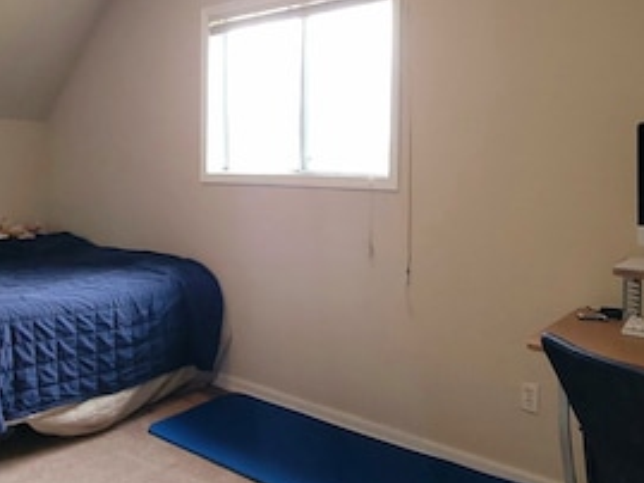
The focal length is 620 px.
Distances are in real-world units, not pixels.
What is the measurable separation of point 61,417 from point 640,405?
2.39 m

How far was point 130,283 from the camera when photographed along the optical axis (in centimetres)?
310

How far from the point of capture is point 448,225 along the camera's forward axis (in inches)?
105

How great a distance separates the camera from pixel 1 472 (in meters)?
2.59

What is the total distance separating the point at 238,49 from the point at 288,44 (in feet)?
1.23

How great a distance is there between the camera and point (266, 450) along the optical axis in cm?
283

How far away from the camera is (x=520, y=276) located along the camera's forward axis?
249 centimetres

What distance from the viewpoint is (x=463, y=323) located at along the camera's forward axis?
2666 millimetres

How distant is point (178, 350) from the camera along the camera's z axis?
3.26 m

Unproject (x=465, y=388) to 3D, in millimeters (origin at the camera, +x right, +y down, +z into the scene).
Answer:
(594, 591, 2694)

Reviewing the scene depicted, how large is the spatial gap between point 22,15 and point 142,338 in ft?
7.22

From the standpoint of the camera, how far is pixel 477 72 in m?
2.51

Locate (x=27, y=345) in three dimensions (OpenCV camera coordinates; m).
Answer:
(-1.22, 0.41, 2.58)

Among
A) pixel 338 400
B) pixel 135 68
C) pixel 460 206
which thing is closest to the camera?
pixel 460 206

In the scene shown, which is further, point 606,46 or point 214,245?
point 214,245

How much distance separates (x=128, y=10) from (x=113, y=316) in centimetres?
209

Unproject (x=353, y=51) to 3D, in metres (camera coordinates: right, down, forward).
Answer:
(0.15, -0.94, 2.91)

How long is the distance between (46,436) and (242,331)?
3.50 ft

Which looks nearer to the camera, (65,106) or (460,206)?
(460,206)

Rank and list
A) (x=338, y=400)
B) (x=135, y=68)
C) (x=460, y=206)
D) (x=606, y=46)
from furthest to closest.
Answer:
(x=135, y=68) > (x=338, y=400) > (x=460, y=206) > (x=606, y=46)

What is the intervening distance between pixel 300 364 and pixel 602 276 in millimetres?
1542

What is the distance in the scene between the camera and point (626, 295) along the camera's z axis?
2066 mm

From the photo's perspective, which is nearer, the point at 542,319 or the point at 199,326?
the point at 542,319
